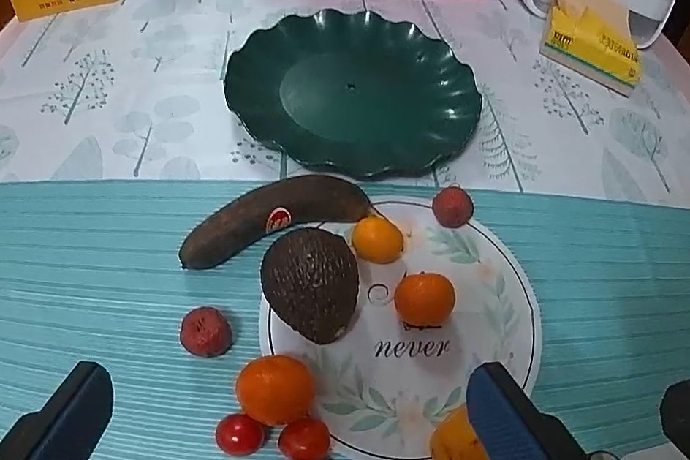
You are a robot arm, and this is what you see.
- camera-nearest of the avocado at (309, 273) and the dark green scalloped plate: the avocado
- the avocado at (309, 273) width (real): 5.8 centimeters
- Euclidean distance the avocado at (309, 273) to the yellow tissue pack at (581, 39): 46.4 centimeters
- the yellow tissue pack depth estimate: 41.8 centimeters
